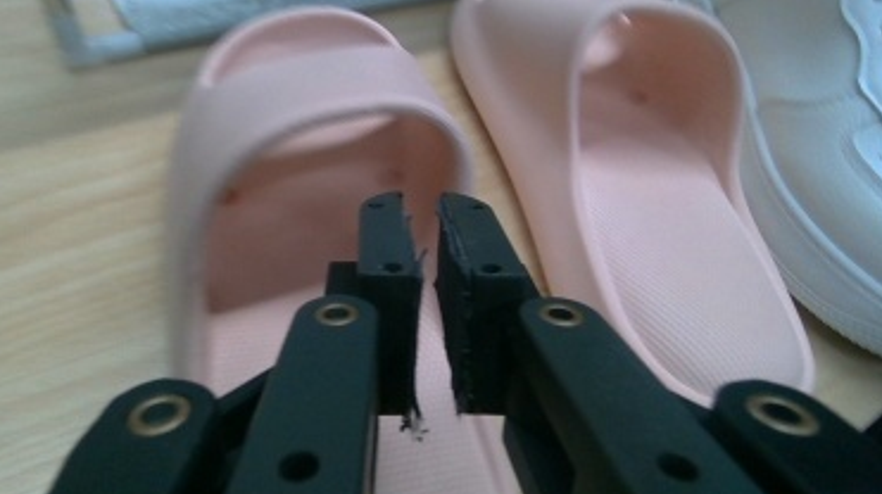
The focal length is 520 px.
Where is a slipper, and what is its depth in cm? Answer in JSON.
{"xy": [600, 70], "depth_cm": 27.6}
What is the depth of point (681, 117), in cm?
24.6
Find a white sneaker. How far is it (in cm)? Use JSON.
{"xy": [802, 10], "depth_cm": 24.3}
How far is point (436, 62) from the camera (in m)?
0.289
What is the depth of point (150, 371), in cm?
17.1
